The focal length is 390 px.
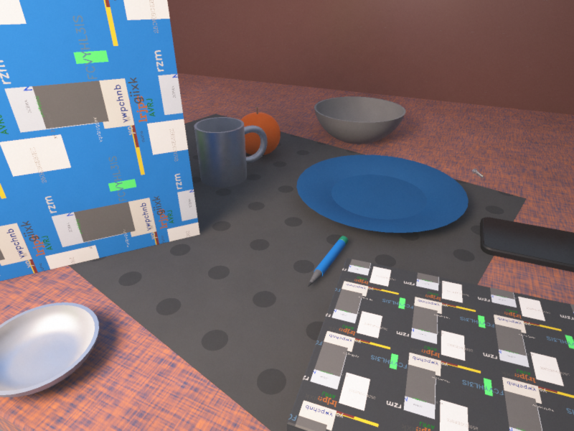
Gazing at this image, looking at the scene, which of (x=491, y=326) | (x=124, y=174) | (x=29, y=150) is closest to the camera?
(x=491, y=326)

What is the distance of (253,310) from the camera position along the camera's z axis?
33.8 cm

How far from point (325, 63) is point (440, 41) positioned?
273 mm

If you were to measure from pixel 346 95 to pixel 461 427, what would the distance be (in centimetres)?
86.2

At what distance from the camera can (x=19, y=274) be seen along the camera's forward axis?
1.229 ft

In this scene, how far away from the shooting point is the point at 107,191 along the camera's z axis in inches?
14.62

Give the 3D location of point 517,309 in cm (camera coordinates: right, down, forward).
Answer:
(16.2, 6.6, 27.5)

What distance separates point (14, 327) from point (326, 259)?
0.267 m

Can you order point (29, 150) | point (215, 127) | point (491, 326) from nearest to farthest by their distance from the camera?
point (491, 326), point (29, 150), point (215, 127)

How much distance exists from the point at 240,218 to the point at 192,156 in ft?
0.689

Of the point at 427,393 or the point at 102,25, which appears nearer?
the point at 427,393

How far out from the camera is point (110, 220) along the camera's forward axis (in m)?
0.387

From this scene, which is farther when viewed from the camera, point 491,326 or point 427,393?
point 491,326

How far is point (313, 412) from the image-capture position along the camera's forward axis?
8.27 inches

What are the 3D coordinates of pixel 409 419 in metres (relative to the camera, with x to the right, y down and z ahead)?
(0.065, 0.108, 0.207)

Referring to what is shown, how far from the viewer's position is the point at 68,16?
11.67 inches

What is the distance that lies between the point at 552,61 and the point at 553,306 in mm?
732

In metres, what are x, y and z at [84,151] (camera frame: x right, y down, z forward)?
(-0.180, -0.057, 0.346)

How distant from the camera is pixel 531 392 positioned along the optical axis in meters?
0.220

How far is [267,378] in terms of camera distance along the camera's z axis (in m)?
0.281

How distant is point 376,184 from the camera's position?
535mm

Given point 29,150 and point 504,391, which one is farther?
point 29,150

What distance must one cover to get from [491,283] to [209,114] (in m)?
0.642
